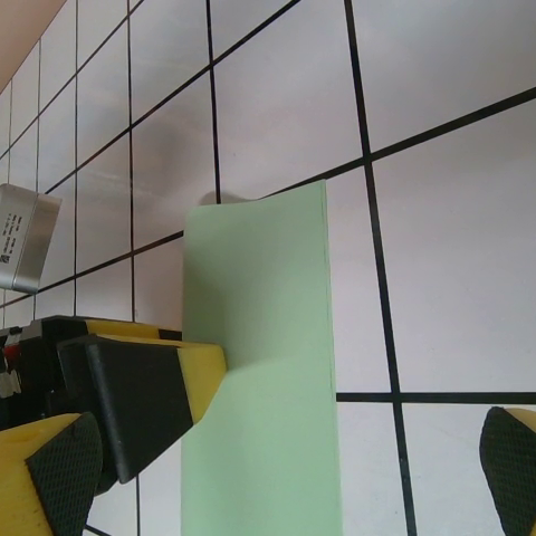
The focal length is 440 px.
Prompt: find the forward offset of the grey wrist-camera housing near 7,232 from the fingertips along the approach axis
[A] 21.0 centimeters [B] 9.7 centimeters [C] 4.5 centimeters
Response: B

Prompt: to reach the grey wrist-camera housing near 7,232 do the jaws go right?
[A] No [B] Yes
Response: A

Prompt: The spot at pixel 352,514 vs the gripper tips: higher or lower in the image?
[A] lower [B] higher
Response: A

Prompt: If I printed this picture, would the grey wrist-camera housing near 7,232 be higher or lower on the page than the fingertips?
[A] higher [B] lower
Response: A

